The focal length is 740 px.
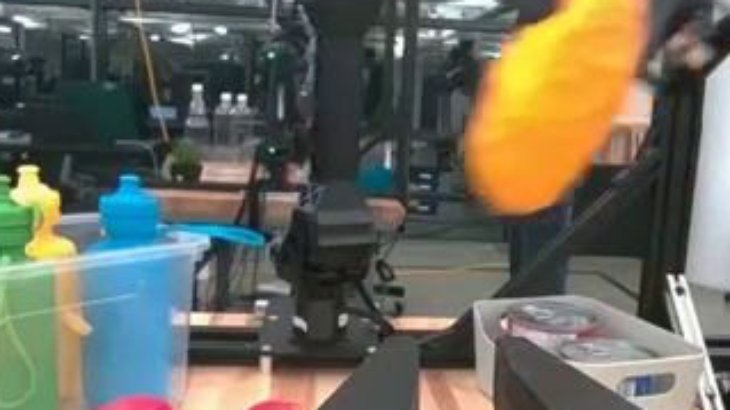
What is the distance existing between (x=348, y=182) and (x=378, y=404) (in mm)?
669

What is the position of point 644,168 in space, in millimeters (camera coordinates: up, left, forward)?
(40, -306, 800)

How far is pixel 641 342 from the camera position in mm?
690

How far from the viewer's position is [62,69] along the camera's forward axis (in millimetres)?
4344

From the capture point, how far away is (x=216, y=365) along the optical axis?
768 mm

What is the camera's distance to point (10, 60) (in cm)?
433.1

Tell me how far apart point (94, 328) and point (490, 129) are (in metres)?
0.415

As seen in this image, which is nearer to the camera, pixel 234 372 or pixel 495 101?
pixel 495 101

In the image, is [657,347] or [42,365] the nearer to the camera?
[42,365]

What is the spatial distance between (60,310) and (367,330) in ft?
1.139

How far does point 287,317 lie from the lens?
2.830 ft

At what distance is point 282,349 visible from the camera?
0.775m

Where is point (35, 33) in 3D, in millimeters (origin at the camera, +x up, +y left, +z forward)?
(973, 1869, 4332)

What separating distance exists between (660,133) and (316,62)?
379mm

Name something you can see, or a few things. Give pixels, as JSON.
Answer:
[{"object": "fruit", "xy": [557, 42]}]

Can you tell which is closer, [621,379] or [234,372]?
[621,379]

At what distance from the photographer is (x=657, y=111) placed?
2.612 feet

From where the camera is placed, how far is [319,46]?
2.350ft
